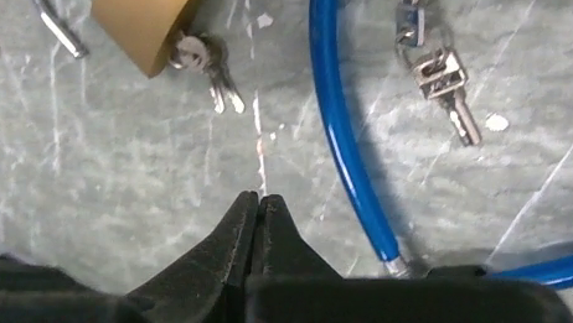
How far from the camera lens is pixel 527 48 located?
0.636ft

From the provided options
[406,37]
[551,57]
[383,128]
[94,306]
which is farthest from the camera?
[383,128]

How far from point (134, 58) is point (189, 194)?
0.095 meters

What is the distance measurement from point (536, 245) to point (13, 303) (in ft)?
0.756

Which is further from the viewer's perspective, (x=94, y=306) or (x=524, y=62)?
(x=524, y=62)

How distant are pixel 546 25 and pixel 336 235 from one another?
14.8 cm

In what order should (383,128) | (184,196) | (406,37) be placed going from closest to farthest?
(406,37) → (383,128) → (184,196)

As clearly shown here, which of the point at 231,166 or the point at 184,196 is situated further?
the point at 184,196

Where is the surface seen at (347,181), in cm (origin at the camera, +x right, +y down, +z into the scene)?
(2.8, 0.9, 24.7)

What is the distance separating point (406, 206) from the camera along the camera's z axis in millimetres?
254

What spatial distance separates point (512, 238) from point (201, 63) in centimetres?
16.6

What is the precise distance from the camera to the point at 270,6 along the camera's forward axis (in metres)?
0.243

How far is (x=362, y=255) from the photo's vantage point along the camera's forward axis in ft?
0.931

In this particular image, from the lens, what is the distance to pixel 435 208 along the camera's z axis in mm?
246

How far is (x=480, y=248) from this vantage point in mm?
243

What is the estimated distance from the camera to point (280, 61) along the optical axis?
0.254 meters

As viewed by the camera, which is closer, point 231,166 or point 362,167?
point 362,167

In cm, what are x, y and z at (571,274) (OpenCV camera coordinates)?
(11.1, 4.4, 21.2)

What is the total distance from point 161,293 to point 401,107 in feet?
0.562

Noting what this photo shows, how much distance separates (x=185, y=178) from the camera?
1.091 feet

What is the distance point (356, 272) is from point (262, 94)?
4.25 inches

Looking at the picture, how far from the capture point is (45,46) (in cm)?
35.0

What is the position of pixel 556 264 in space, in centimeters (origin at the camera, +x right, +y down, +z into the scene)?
(10.8, 4.1, 21.8)
